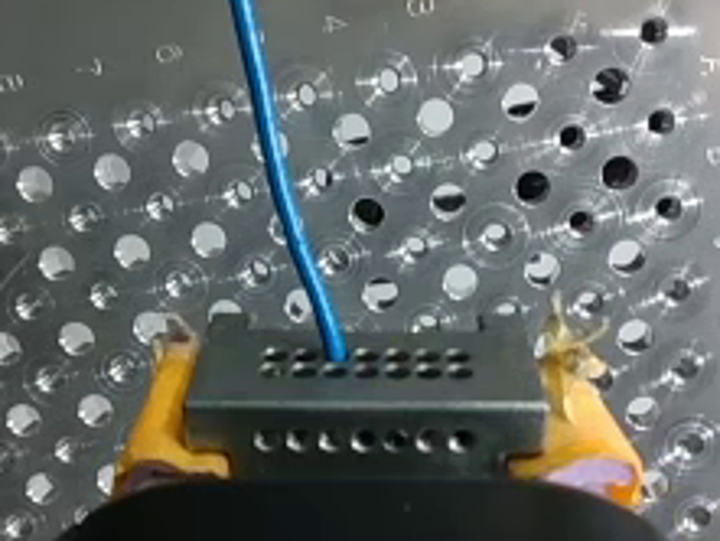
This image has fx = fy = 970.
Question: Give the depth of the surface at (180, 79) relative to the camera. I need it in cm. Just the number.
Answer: 23.6

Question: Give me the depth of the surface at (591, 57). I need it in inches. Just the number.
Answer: 8.9

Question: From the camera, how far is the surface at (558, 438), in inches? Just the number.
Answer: 4.7

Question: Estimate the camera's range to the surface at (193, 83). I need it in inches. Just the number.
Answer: 9.3

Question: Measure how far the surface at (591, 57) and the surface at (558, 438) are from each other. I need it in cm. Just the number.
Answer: 13.1

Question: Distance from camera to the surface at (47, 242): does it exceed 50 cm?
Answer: no

